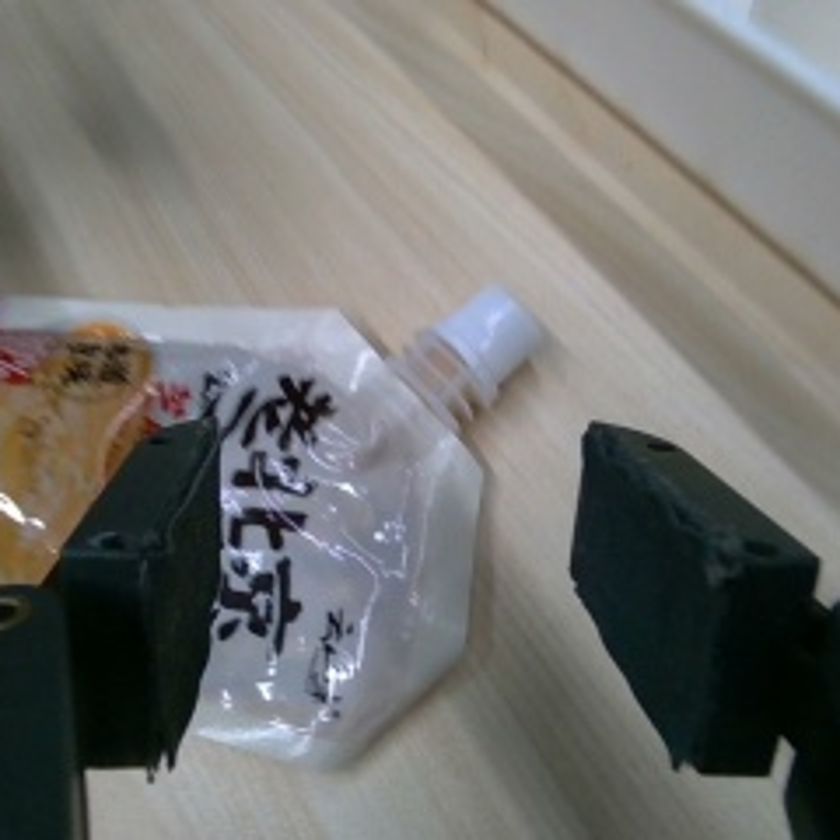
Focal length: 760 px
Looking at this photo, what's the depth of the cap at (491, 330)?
approximately 5.9 inches
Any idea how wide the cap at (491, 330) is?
approximately 0.6 inches
